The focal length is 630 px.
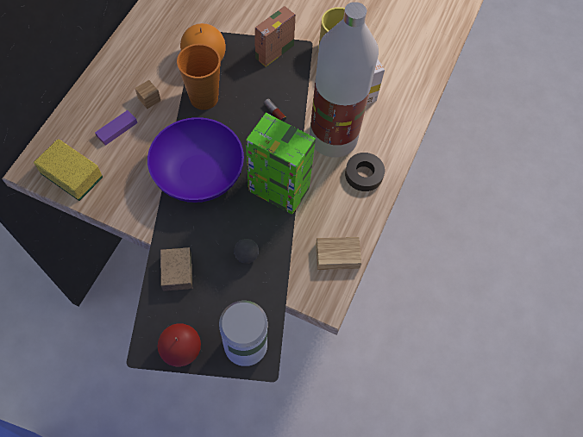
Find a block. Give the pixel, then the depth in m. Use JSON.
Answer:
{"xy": [116, 127], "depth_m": 1.116}

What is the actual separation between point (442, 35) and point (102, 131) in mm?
677

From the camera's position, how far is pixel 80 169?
1049mm

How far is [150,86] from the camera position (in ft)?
3.730

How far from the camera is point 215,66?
111.2cm

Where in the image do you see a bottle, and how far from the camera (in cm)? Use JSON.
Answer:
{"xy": [342, 83], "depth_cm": 93.4}

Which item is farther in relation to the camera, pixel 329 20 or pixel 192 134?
pixel 329 20

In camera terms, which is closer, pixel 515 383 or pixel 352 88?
pixel 352 88

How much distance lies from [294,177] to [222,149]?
0.668 ft

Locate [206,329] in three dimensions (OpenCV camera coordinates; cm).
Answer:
(-13.1, 17.2, 98.0)

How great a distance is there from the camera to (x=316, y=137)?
109.3cm

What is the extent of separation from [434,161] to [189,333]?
4.423ft

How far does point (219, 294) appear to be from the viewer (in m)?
1.005

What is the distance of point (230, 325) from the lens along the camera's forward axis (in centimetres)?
85.9

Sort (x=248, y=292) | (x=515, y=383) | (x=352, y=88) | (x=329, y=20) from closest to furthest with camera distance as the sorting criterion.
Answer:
(x=352, y=88) → (x=248, y=292) → (x=329, y=20) → (x=515, y=383)

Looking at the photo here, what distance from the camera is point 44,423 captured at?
1.677 metres

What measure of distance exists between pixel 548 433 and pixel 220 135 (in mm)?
1254

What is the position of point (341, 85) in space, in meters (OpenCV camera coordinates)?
(0.075, -0.196, 0.940)

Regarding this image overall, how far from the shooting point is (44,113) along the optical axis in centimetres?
128.3
